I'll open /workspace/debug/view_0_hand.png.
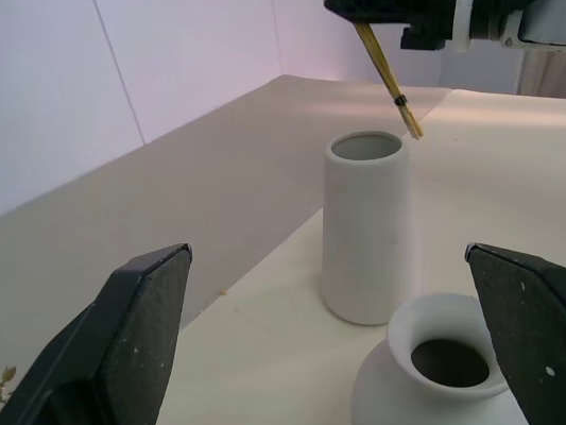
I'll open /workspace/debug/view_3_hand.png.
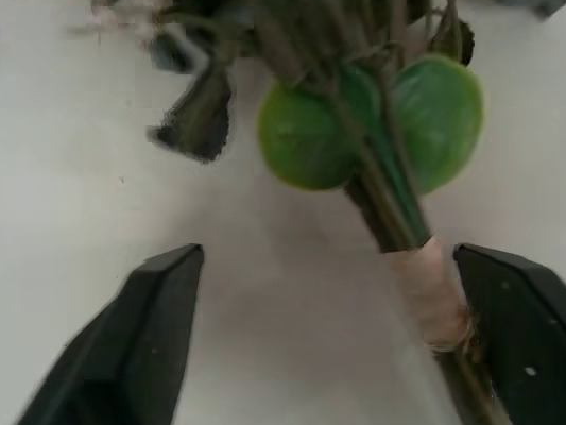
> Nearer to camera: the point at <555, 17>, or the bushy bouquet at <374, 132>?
the bushy bouquet at <374, 132>
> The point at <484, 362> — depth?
87 millimeters
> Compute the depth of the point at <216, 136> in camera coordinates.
105 millimeters
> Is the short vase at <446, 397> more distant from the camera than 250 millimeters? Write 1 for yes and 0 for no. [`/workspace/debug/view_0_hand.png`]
0
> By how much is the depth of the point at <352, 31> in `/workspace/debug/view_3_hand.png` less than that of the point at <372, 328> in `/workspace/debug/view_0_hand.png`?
238 millimeters
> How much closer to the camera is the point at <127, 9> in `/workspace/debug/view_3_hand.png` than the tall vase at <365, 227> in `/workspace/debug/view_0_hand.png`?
182 millimeters
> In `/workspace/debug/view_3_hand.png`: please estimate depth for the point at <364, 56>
85 millimeters
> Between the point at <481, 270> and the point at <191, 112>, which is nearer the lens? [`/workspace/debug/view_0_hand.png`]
the point at <481, 270>
